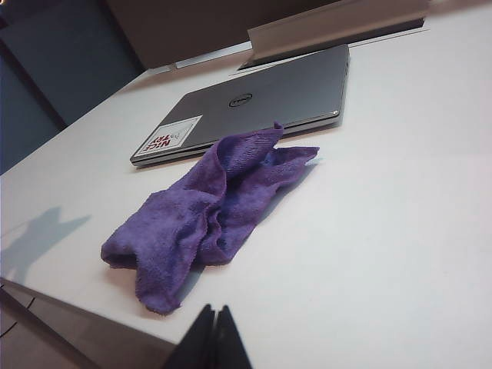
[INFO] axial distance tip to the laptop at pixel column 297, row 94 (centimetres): 42.3
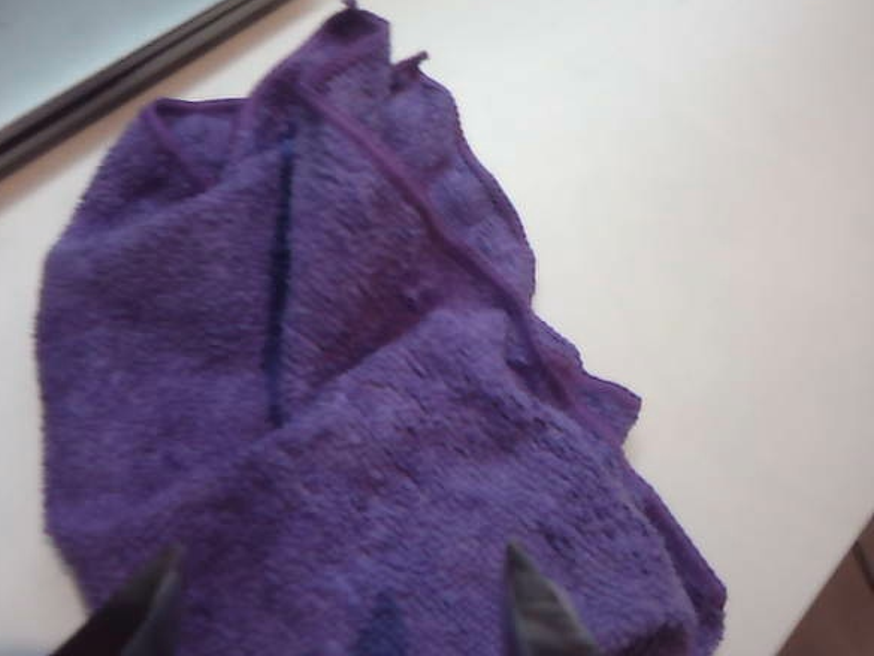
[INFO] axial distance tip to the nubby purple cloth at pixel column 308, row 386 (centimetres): 7.2
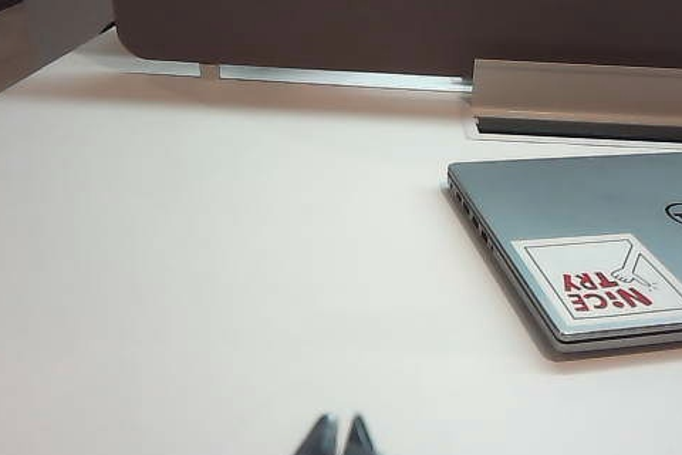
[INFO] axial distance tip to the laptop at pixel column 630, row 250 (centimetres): 30.0
